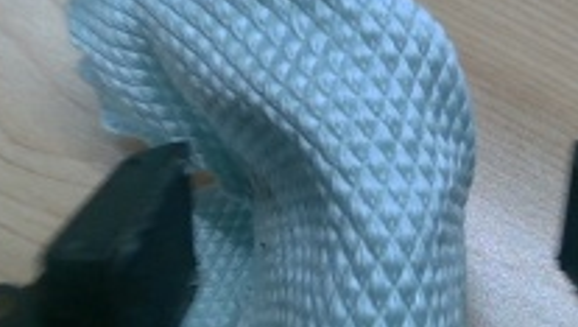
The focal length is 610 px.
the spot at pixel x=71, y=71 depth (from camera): 14.5 centimeters
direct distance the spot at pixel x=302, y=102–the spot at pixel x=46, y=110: 8.3 centimeters
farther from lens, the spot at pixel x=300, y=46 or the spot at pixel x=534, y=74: the spot at pixel x=534, y=74
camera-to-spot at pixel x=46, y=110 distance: 14.2 centimeters
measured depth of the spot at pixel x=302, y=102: 8.3 centimeters
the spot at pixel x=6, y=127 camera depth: 14.1 centimeters
